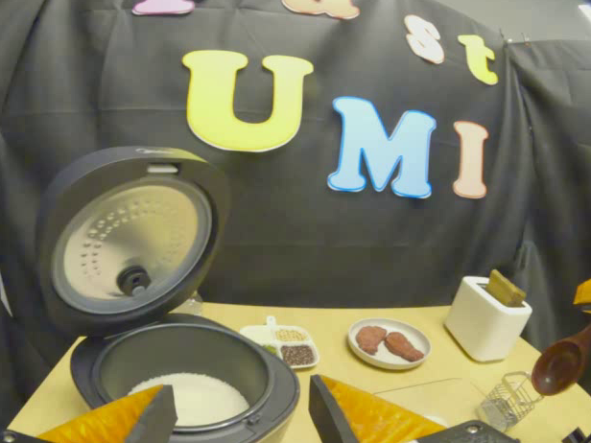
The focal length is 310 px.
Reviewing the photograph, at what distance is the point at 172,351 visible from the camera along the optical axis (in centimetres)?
38.8

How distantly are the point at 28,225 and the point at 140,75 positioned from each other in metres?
0.573

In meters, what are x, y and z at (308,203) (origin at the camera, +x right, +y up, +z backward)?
(0.036, 0.055, -0.839)

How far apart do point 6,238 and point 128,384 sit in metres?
0.703

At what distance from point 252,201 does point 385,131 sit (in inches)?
18.38

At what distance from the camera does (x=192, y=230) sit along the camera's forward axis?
390 mm

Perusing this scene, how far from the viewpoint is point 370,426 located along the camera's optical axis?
8.7cm

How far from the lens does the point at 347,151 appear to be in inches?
33.26

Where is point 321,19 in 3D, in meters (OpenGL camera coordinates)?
(0.116, 0.703, -0.749)

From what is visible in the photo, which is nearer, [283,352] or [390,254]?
[283,352]

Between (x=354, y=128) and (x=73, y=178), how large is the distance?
773 mm

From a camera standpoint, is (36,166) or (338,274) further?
(338,274)

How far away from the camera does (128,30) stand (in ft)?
1.982

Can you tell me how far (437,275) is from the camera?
104.3 centimetres

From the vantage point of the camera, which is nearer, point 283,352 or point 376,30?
point 283,352

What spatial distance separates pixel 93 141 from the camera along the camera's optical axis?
2.122 feet

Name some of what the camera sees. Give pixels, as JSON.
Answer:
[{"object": "wire chopstick holder", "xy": [508, 401]}, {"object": "wooden spoon", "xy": [562, 361]}]

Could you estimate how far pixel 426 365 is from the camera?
60.3 cm
